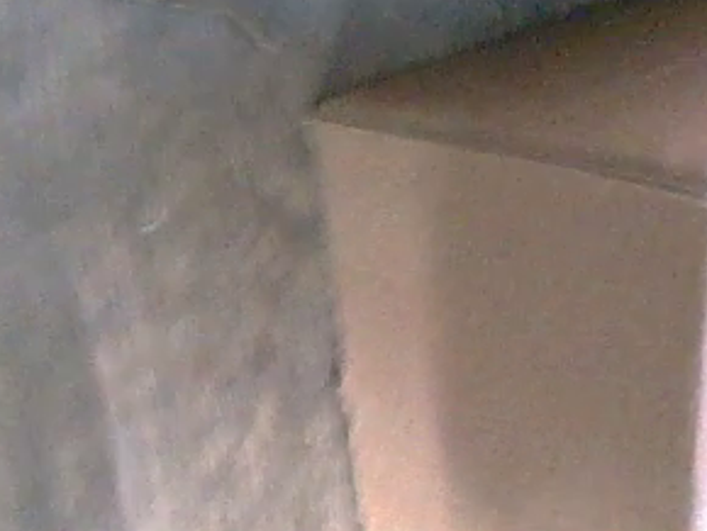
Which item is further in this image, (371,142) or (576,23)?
(576,23)

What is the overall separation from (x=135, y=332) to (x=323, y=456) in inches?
1.41

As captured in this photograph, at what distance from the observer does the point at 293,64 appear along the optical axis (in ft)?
0.354

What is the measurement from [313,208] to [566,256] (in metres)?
0.037

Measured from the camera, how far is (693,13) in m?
0.128

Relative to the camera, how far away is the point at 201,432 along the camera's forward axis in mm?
111

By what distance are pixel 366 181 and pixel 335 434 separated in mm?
37

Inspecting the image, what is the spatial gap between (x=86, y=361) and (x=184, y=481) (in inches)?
0.83

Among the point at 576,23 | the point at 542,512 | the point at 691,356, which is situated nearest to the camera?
the point at 691,356

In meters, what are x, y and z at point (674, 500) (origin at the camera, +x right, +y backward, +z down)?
(0.029, -0.085, 0.021)

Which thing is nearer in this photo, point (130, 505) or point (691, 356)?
point (691, 356)

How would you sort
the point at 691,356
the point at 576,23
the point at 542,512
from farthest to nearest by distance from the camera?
the point at 576,23, the point at 542,512, the point at 691,356

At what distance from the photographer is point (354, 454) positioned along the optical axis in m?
0.129

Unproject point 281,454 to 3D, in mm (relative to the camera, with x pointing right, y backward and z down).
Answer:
(-9, -121, 24)

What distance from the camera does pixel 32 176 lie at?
3.59 inches

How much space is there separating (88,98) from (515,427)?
0.054 metres

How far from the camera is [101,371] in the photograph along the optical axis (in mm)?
101

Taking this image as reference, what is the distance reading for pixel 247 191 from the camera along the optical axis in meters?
0.108

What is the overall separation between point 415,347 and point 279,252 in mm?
20

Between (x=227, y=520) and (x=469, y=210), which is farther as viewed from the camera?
(x=227, y=520)

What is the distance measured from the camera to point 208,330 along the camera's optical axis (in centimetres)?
10.9

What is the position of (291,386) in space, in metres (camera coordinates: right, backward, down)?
(-0.008, -0.119, 0.015)

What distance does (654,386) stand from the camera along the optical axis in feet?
0.269
